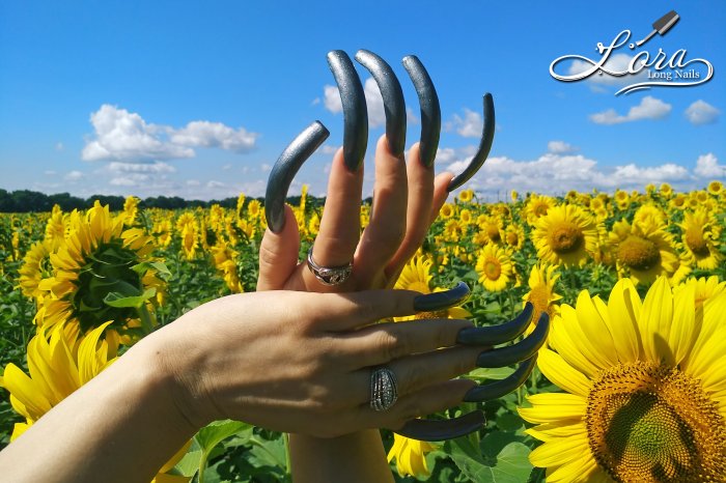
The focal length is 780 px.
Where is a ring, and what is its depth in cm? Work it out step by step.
Position in the image: (329, 272)
Edge pixels: (308, 264), (347, 277)
Size in pixels = √((347 − 308)² + (277 − 264)²) = 41 px
Physical size ≈ 2.0 cm
Depth = focal length × physical size / size in pixels = 780 × 2.0 / 41 = 38.0 cm
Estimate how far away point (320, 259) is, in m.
0.37
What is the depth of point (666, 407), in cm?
43.7
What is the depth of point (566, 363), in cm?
48.4
